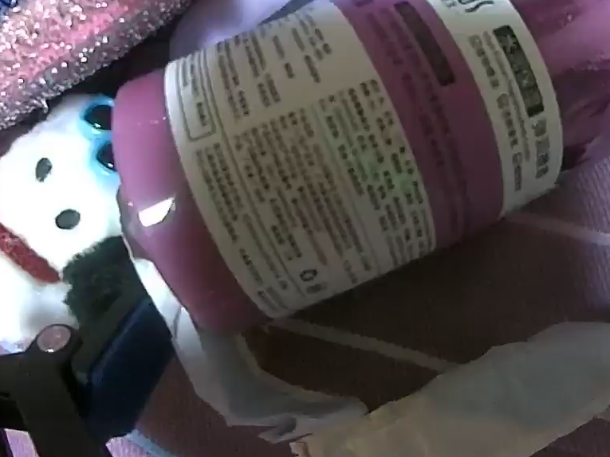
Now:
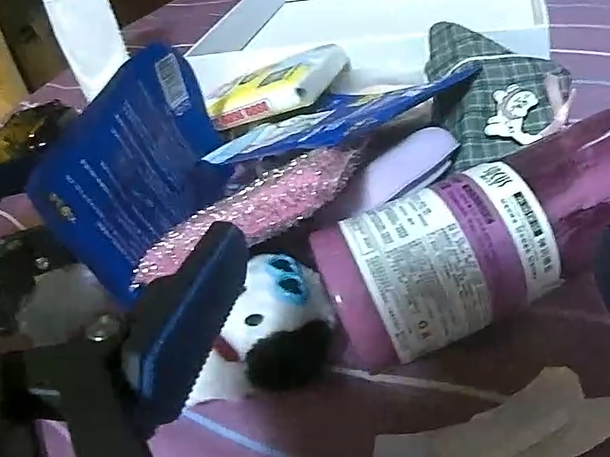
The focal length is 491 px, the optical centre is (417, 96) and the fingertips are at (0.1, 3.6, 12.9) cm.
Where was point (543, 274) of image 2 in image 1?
[533, 182]
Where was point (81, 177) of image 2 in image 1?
out of view
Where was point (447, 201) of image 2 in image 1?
[364, 34]
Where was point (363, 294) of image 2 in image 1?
[190, 222]
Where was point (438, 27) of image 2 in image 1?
out of view
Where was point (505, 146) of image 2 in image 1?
out of view
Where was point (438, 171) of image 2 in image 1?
out of view
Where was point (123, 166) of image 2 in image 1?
out of view
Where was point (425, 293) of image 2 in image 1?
[310, 222]
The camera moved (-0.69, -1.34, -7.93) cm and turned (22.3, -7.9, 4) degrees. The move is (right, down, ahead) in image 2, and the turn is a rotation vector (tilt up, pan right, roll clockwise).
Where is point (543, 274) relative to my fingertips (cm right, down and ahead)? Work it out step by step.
Same point in image 1: (533, 182)
Lens distortion: too large to triangulate
Depth by eye ≈ 15.2 cm
Right of the camera ≈ 4.2 cm
Down from the camera ≈ 5.9 cm
Offset = (right, down, depth) − fingertips = (4.2, 5.9, 15.2) − (0.1, 3.6, 12.9) = (4.1, 2.3, 2.3) cm
Between the fingers? no
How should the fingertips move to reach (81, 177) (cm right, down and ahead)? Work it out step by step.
Same point in image 1: out of view, so can't triangulate
Depth by eye ≈ 14.2 cm
Right of the camera ≈ -11.9 cm
Down from the camera ≈ 2.8 cm
Offset = (right, down, depth) − fingertips = (-11.9, 2.8, 14.2) − (0.1, 3.6, 12.9) = (-12.0, -0.8, 1.3) cm
Between the fingers? no
